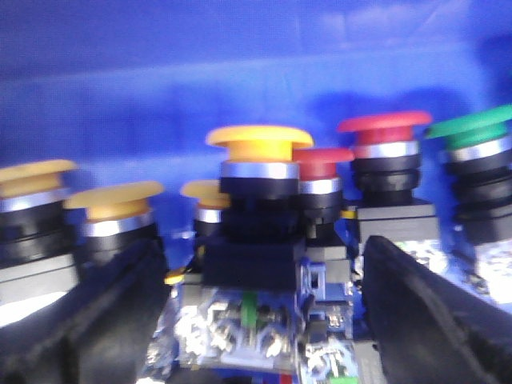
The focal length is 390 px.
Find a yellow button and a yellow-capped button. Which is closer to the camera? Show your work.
Yellow button: at (118, 202), depth ≈ 15.2 cm
Yellow-capped button: at (250, 143), depth ≈ 13.2 cm
Depths: 13.2 < 15.2
Closer to the camera: yellow-capped button
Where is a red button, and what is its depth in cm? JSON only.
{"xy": [317, 163], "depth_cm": 15.4}
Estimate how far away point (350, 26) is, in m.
0.165
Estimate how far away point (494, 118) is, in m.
0.154
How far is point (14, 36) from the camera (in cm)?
14.6
